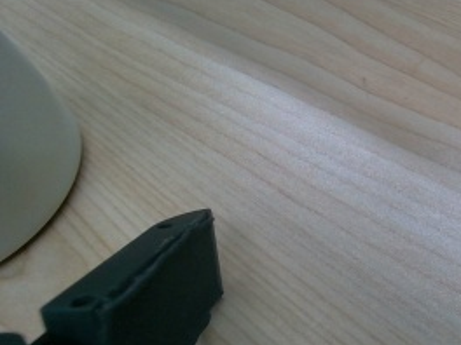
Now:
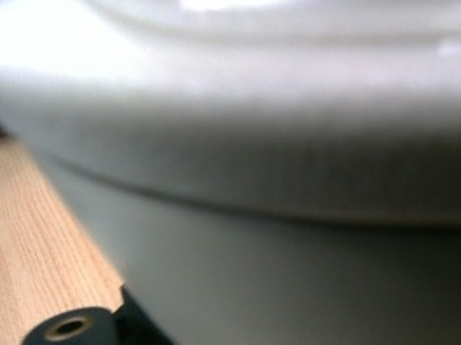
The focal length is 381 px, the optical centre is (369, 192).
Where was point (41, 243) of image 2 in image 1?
out of view
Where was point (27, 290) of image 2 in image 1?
out of view
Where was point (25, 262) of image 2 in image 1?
out of view
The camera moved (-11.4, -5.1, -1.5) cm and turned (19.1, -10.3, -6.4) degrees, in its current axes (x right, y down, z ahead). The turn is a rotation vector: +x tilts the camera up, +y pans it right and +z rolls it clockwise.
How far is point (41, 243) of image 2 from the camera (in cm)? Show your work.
Same point in image 1: out of view, so can't triangulate
Depth: about 21.7 cm
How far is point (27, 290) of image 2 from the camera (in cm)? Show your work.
Same point in image 1: out of view, so can't triangulate
Depth: about 19.3 cm
